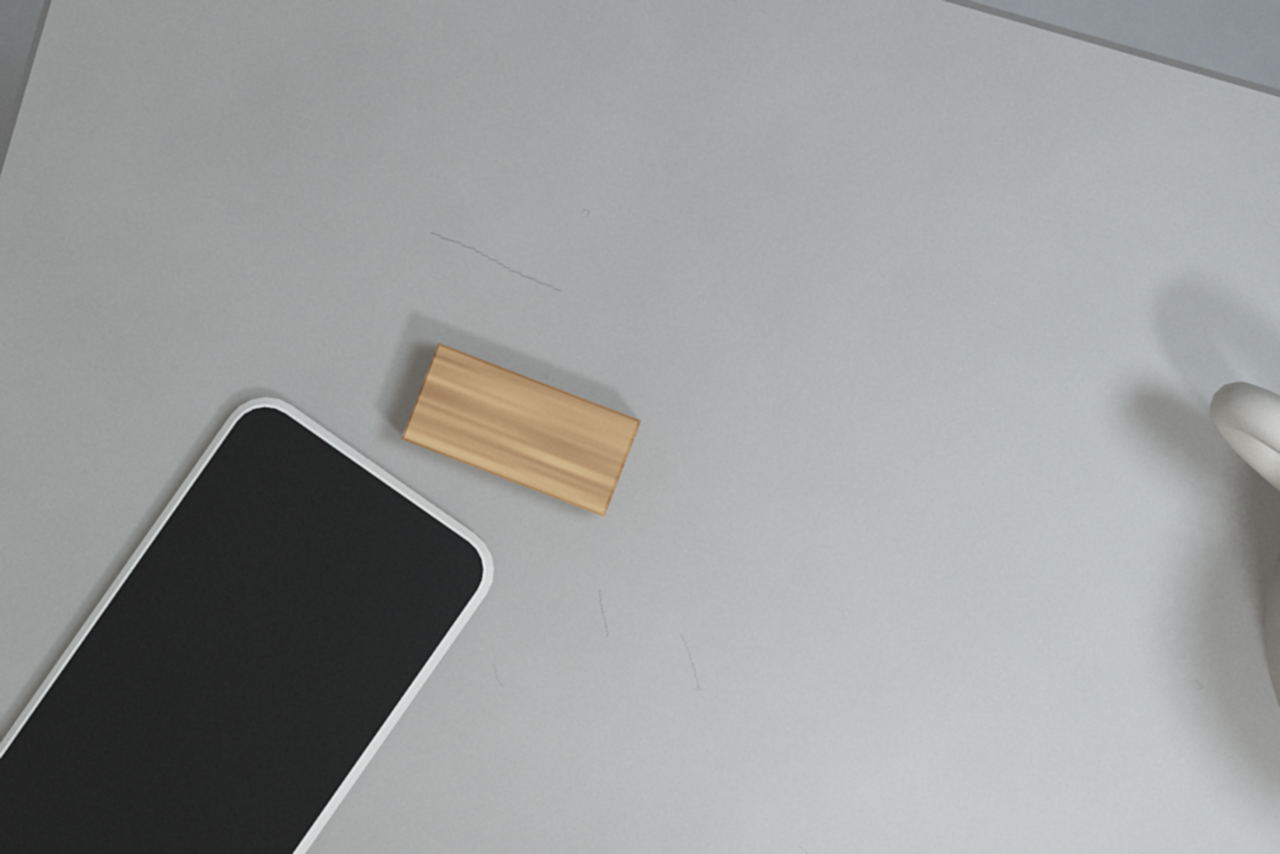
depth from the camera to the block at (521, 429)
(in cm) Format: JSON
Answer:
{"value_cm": 70.8}
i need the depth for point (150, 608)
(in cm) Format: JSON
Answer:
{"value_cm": 71.9}
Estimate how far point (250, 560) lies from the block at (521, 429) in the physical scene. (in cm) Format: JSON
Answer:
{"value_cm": 6.7}
